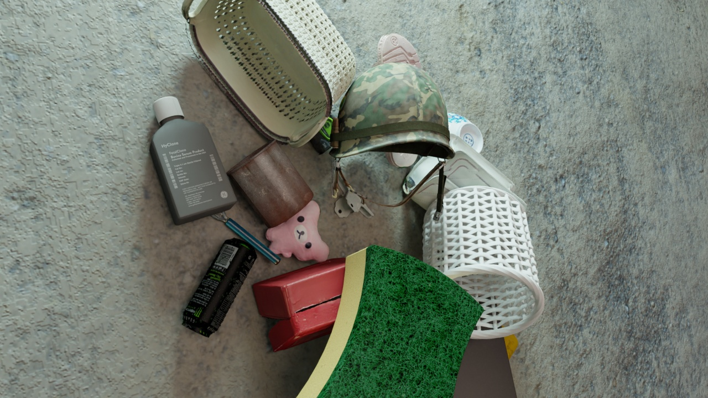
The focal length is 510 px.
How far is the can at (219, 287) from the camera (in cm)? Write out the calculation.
Endpoints: (244, 241), (194, 332)
True span ~ 14.6 cm
Span in the image = sqrt((244 - 194)**2 + (332 - 241)**2) = 104 px
Distance = focal length * true span / span in the image = 510 * 14.6 / 104 = 71.6 cm
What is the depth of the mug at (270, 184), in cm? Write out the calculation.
Endpoints: (249, 154), (293, 215)
True span ~ 11.5 cm
Span in the image = sqrt((293 - 249)**2 + (215 - 154)**2) = 75 px
Distance = focal length * true span / span in the image = 510 * 11.5 / 75 = 78.2 cm
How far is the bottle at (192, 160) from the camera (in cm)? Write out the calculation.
Endpoints: (164, 96), (207, 216)
True span ~ 17.9 cm
Span in the image = sqrt((207 - 164)**2 + (216 - 96)**2) = 127 px
Distance = focal length * true span / span in the image = 510 * 17.9 / 127 = 71.9 cm
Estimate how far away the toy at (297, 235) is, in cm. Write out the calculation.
Endpoints: (269, 247), (328, 247)
True span ~ 9.3 cm
Span in the image = 328 - 269 = 59 px
Distance = focal length * true span / span in the image = 510 * 9.3 / 59 = 80.4 cm
